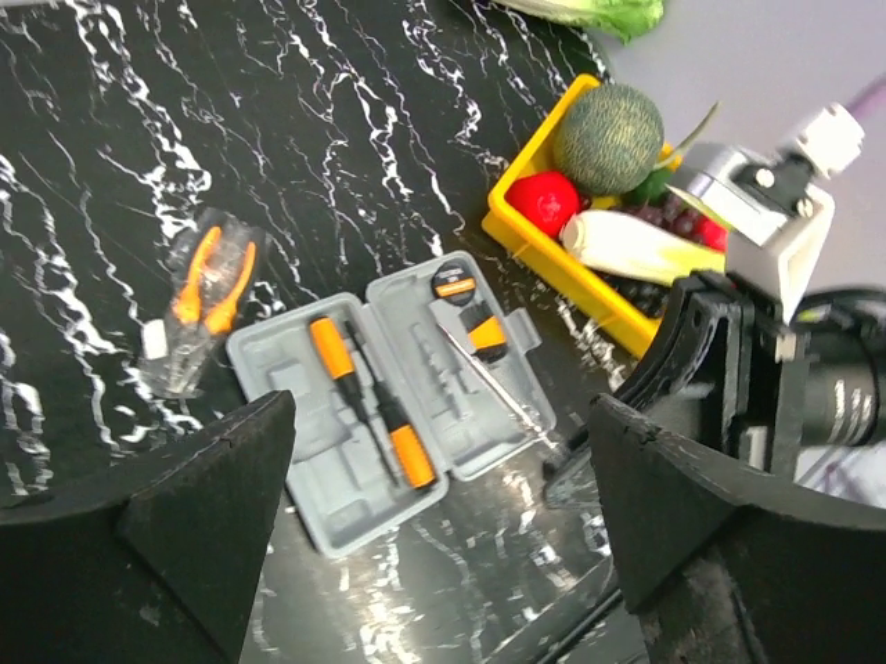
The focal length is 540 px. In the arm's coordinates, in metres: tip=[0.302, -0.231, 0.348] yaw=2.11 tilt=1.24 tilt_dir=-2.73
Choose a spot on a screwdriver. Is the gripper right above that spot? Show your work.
Screwdriver: pixel (330, 346)
Where the gripper would land: (300, 489)
Error right in the image: about 0.013 m
Error up in the image: about 0.119 m
Image right, in the arm's axes = (cos(yaw), sin(yaw)) = (cos(2.11), sin(2.11)) = (-0.513, 0.858)
Image up, in the arm's axes = (-sin(yaw), cos(yaw)) = (-0.858, -0.513)
Move = error right * image right + error up * image up = 0.013 * (-0.513, 0.858) + 0.119 * (-0.858, -0.513) = (-0.109, -0.050) m
Goal = tip + move = (0.302, -0.231) + (-0.109, -0.050) = (0.193, -0.281) m
Length of the move = sqrt((-0.109)^2 + (-0.050)^2) = 0.120 m
Lined up (within 0.02 m)? 0.120 >= 0.02, so no
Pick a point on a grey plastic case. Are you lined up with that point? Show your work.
Grey plastic case: pixel (346, 497)
Where the gripper would land: (300, 489)
Error right in the image: about 0.040 m
Error up in the image: about -0.004 m
Image right, in the arm's axes = (cos(yaw), sin(yaw)) = (cos(2.11), sin(2.11)) = (-0.513, 0.858)
Image up, in the arm's axes = (-sin(yaw), cos(yaw)) = (-0.858, -0.513)
Move = error right * image right + error up * image up = 0.040 * (-0.513, 0.858) + (-0.004) * (-0.858, -0.513) = (-0.017, 0.036) m
Goal = tip + move = (0.302, -0.231) + (-0.017, 0.036) = (0.285, -0.195) m
Length of the move = sqrt((-0.017)^2 + 0.036^2) = 0.040 m
Lined up (within 0.02 m)? 0.040 >= 0.02, so no
